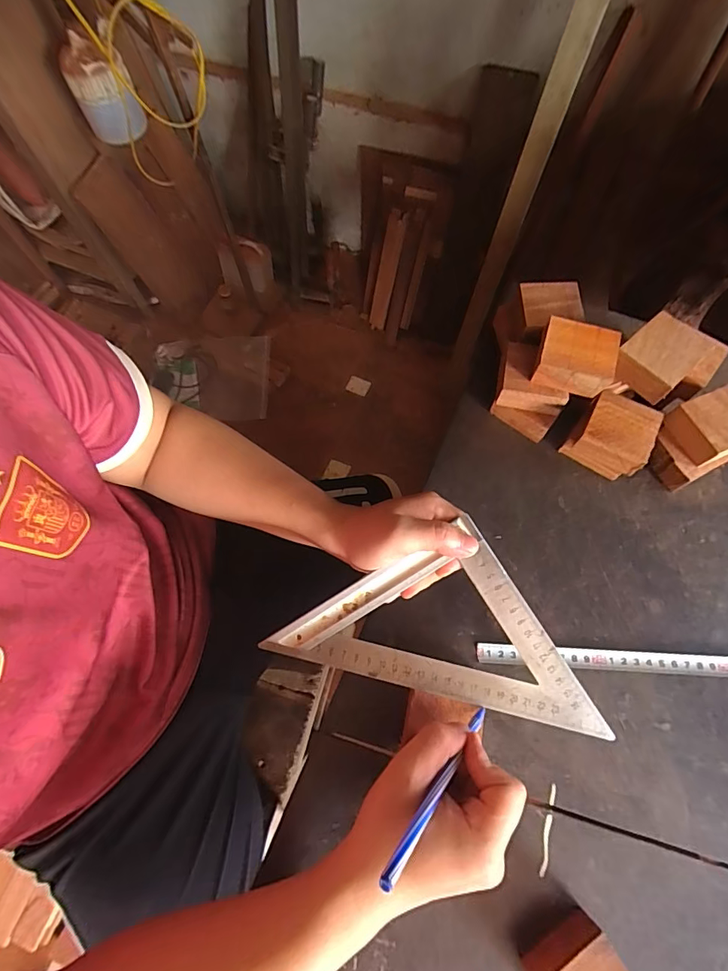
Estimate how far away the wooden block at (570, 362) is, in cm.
39.6
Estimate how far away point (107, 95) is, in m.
0.98
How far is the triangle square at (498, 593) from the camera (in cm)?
34.1
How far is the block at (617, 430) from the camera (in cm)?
41.4
